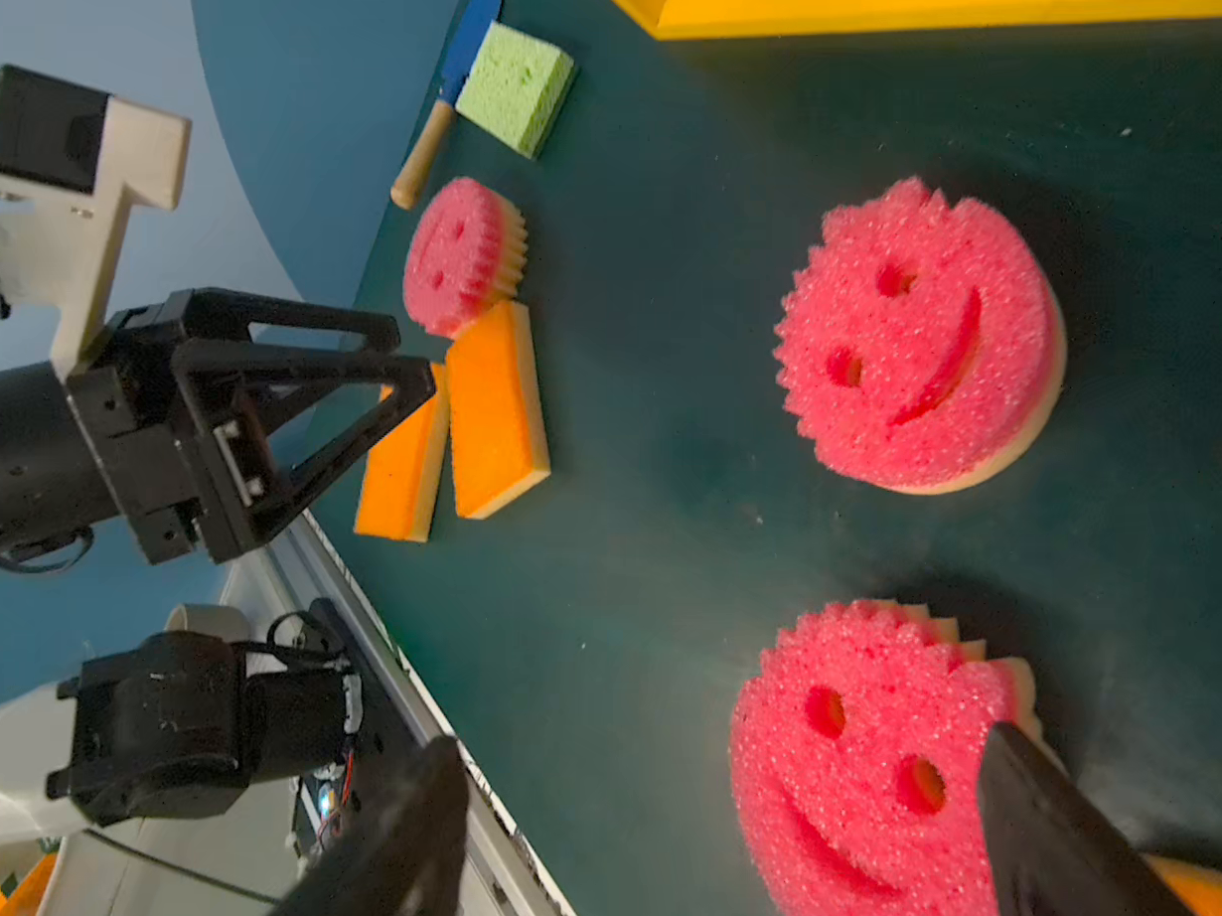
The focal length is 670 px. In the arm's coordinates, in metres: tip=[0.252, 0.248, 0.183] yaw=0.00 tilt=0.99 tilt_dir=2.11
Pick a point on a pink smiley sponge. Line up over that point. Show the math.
Pink smiley sponge: pixel (467, 246)
Where the gripper would land: (986, 690)
Gap right in the picture ≈ -0.305 m
Gap up in the picture ≈ 0.244 m
Picture right, in the arm's axes = (cos(yaw), sin(yaw)) = (cos(0.00), sin(0.00)) = (1.000, 0.000)
Picture up, in the arm's axes = (-sin(yaw), cos(yaw)) = (0.000, 1.000)
Move = gap right × picture right + gap up × picture up = -0.305 × (1.000, 0.000) + 0.244 × (0.000, 1.000) = (-0.305, 0.244) m
New position = tip + move = (0.252, 0.248) + (-0.305, 0.244) = (-0.053, 0.492) m
Distance to move = √((-0.305)² + 0.244²) = 0.391 m
Lined up before the move (within 0.02 m)? 0.391 ≥ 0.02, so no
